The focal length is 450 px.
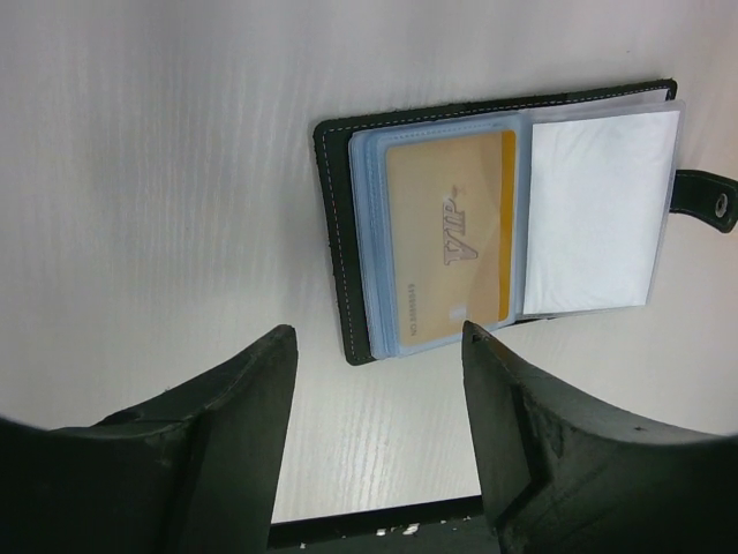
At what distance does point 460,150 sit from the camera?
16.8cm

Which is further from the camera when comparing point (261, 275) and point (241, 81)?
point (261, 275)

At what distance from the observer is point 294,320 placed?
0.186 m

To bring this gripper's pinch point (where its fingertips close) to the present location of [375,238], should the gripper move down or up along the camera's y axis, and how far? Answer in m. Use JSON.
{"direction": "up", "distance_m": 0.034}

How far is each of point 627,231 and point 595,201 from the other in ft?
0.064

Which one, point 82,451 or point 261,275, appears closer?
point 82,451

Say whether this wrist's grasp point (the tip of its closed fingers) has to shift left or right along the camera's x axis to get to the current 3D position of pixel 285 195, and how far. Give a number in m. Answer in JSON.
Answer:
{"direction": "left", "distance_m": 0.034}

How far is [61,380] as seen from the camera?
16.7 cm

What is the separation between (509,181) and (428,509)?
7.46 inches

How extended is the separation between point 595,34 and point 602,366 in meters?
0.171

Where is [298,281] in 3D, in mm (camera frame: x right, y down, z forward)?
(-31, 1, 180)

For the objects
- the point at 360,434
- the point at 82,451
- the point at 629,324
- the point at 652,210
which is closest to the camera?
the point at 82,451

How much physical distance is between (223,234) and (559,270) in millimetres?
144

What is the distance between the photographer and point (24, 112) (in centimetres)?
13.4

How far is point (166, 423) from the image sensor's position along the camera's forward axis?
2.71 inches

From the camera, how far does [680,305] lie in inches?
9.98

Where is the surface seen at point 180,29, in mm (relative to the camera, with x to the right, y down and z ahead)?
(-60, -76, 137)

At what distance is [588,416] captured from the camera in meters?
0.074

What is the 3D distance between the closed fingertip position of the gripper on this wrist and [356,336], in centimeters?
4.2

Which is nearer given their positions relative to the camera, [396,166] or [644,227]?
[396,166]

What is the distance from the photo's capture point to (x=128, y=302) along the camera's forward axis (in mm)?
164

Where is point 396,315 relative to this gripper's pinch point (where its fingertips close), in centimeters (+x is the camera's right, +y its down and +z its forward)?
(0.8, -0.3, 3.8)

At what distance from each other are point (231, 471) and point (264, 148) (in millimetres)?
111

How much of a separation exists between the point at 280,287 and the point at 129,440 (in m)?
0.129

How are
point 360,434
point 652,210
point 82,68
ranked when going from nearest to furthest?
point 82,68 → point 652,210 → point 360,434

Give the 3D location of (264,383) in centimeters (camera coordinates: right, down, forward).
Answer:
(-2.6, 2.5, 10.6)

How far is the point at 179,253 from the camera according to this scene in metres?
0.162
